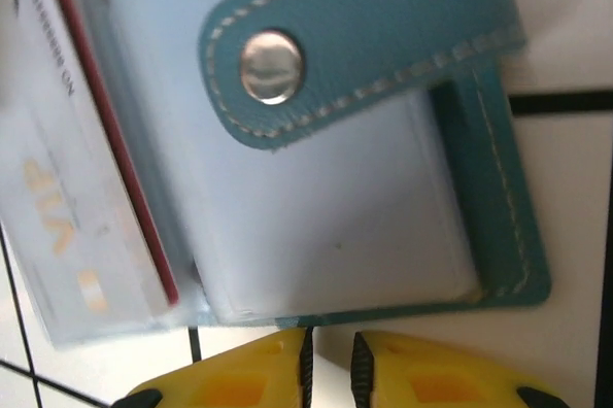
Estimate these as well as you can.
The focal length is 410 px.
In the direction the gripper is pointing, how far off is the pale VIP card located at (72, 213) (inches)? Roughly 1.0 in ahead of the tips.
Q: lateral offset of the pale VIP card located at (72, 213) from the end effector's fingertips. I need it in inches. It's 2.7 in left.
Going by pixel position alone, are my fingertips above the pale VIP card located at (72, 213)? No.
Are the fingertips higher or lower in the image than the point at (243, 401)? In the image, the fingertips appear higher than the point at (243, 401).
